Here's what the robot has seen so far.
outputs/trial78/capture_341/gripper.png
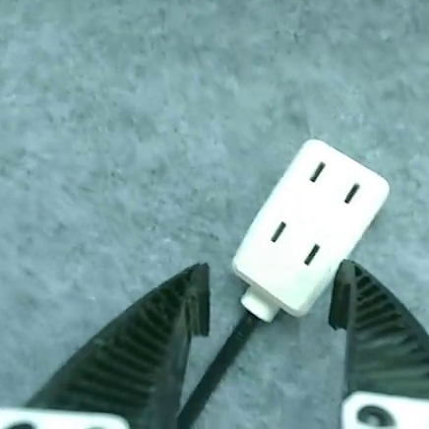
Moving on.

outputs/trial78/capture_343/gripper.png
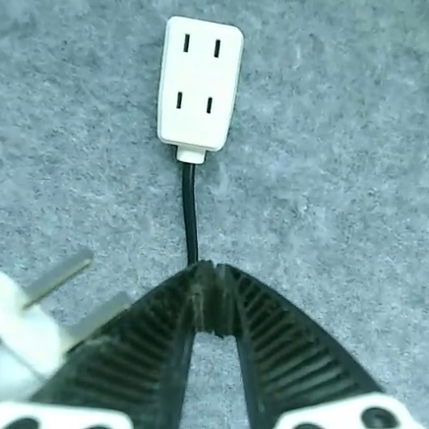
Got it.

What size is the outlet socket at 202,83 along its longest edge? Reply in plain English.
From one end to the other, the outlet socket at 202,83 is roughly 5.8 centimeters.
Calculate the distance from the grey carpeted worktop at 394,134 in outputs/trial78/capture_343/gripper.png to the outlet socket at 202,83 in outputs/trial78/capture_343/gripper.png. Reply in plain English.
The 3D distance between the grey carpeted worktop at 394,134 in outputs/trial78/capture_343/gripper.png and the outlet socket at 202,83 in outputs/trial78/capture_343/gripper.png comes to 8.8 centimeters.
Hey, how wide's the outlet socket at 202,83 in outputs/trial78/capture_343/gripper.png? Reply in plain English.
The physical width of the outlet socket at 202,83 in outputs/trial78/capture_343/gripper.png comes out to 3.1 centimeters.
